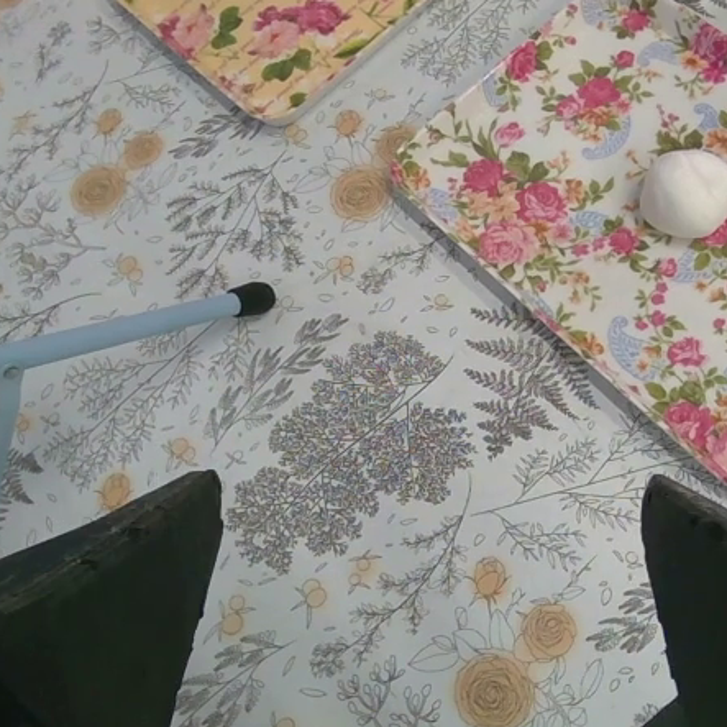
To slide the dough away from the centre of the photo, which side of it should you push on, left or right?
Left
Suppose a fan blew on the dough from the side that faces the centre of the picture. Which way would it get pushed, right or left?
Right
